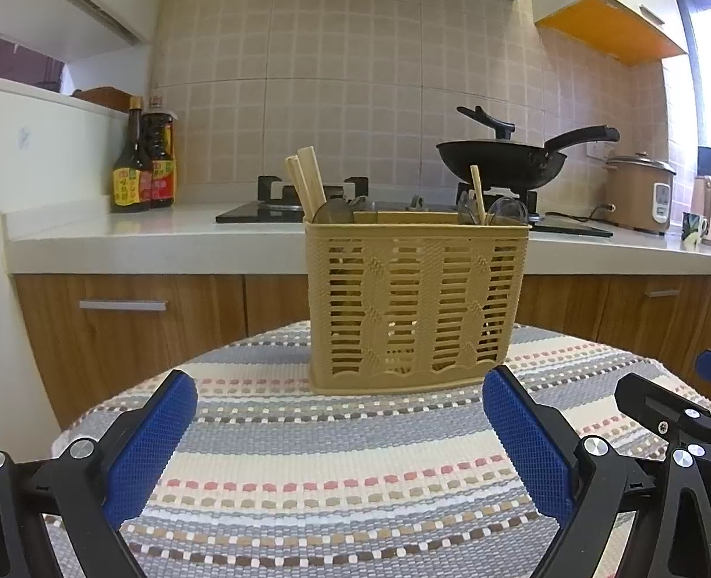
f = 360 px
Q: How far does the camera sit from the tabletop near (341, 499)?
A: 19 cm
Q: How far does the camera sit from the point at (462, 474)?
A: 21 cm
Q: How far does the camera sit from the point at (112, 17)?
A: 53 cm
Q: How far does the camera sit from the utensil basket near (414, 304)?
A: 28 cm
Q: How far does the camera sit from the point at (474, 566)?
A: 14 cm
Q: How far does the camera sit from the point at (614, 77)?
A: 97 cm
